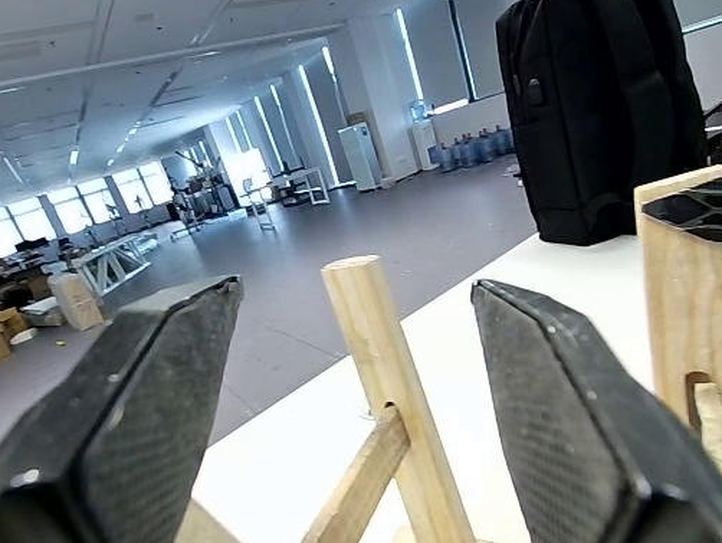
How far into the scene is the black backpack at (604, 87), counting from the camera? Use cm. Leave out the unit.
64.8
Calculate the distance from the black backpack at (604, 87) to the spot at pixel (194, 470). Use cm. Leave out the unit.
76.0
Now determine: the spot at pixel (665, 138) or the spot at pixel (599, 386), which is farther from the camera?
spot at pixel (665, 138)
